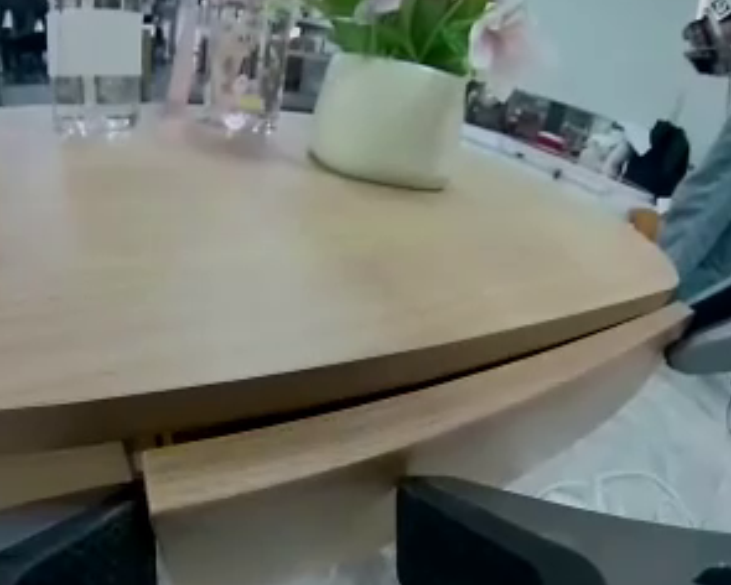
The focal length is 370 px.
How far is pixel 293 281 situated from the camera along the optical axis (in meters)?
0.114

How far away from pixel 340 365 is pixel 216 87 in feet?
1.102

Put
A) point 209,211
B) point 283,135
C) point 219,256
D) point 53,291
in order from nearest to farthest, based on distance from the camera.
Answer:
point 53,291 < point 219,256 < point 209,211 < point 283,135

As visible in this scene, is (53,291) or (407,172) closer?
(53,291)

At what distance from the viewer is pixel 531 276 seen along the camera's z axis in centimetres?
17.1

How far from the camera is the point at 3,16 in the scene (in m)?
1.702

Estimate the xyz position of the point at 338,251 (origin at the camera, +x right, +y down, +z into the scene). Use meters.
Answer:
(-0.010, -0.015, 0.140)

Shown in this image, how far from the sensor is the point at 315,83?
12.504ft

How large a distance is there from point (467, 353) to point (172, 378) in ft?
0.276

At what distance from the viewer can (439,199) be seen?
0.799 ft

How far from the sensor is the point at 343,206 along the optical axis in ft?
0.605

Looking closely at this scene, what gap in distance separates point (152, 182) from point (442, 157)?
0.172 meters

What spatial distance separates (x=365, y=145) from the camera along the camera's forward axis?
0.740 ft

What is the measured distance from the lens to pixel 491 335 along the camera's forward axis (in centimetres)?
11.9

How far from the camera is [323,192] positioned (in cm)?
20.0

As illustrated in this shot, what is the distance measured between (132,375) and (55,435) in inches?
0.80

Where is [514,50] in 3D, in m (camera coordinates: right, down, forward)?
(0.091, -0.135, 0.196)

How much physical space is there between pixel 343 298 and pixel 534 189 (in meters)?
0.348

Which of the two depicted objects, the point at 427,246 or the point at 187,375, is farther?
the point at 427,246

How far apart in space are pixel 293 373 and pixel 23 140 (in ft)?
0.914

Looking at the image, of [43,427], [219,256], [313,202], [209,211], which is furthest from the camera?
[313,202]

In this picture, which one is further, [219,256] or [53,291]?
[219,256]

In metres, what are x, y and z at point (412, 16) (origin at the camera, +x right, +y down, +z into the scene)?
(0.038, -0.170, 0.209)
